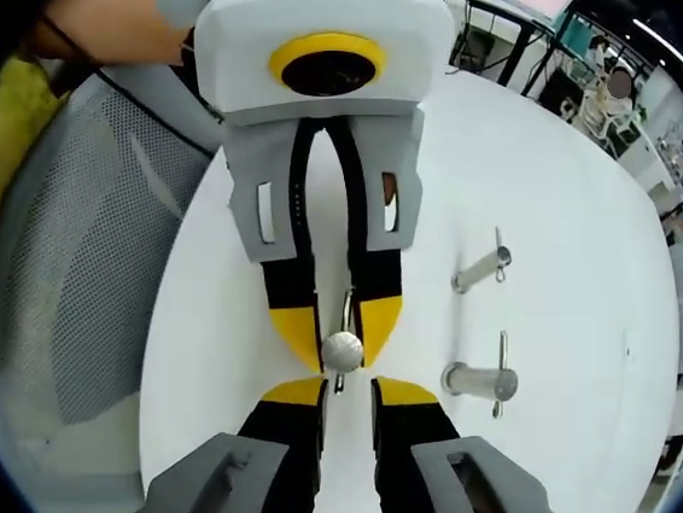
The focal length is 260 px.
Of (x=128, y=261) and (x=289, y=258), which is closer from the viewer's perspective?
(x=289, y=258)

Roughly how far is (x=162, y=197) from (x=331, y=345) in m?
0.210

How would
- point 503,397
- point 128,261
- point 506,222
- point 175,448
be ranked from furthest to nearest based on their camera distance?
point 506,222
point 128,261
point 175,448
point 503,397

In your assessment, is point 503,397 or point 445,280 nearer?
point 503,397

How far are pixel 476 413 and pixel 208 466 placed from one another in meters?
0.189

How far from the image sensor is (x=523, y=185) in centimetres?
23.9

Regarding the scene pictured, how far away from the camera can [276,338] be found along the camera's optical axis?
168 millimetres

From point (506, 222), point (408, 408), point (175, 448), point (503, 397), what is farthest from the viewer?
point (506, 222)

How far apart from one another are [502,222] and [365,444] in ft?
0.754

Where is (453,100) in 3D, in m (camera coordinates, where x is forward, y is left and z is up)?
(0.290, -0.157, 0.223)

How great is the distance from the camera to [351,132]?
92 millimetres

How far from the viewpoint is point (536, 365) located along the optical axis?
0.165m

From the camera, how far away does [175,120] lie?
0.182 m

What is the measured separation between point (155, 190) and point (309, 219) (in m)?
0.152

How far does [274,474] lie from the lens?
0.043 m

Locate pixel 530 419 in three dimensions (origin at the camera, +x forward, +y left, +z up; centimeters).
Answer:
(14.5, -16.9, -14.3)

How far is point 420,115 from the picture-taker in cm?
9.1

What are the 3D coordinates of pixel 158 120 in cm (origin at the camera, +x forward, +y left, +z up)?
(16.8, 17.0, 13.0)

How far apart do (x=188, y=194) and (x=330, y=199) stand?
14.8 centimetres

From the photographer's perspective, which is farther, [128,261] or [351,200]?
[128,261]

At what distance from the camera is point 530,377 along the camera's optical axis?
16.0 centimetres

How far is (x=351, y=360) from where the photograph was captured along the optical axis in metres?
0.107

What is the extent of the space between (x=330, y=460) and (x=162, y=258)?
230 millimetres
